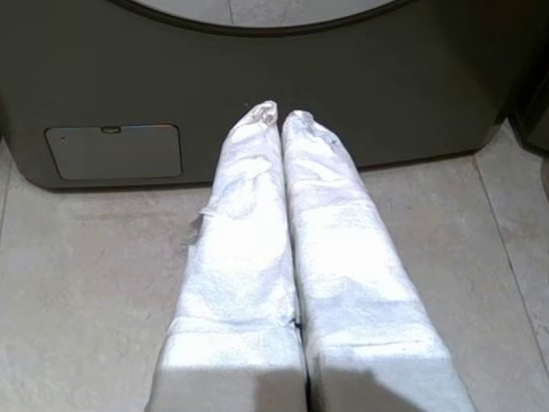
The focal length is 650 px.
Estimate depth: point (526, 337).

81.5 centimeters

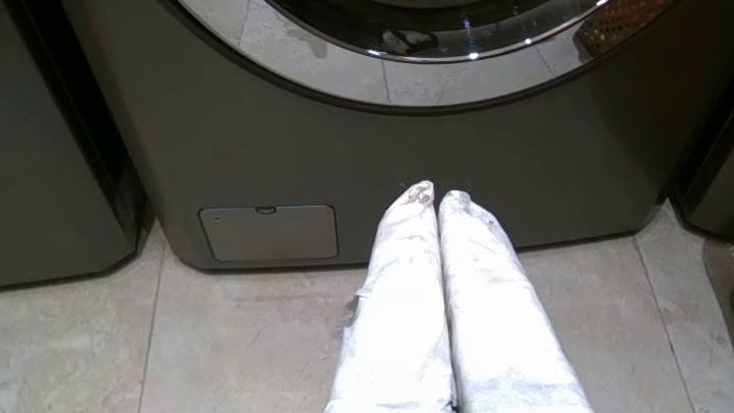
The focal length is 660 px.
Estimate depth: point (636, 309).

85.3 centimeters

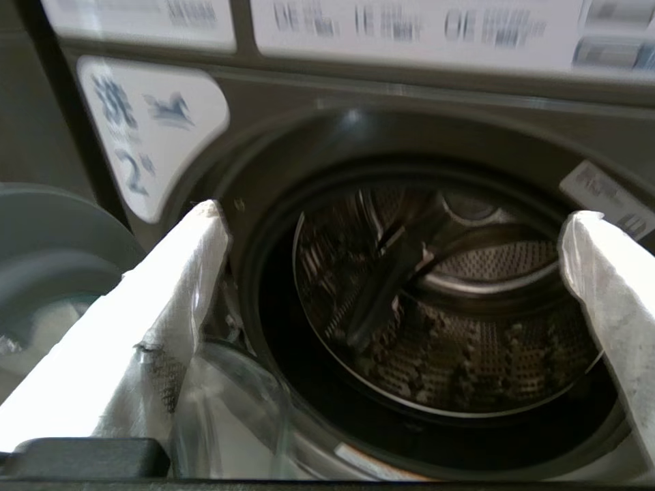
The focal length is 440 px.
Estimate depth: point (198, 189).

37.4 centimeters

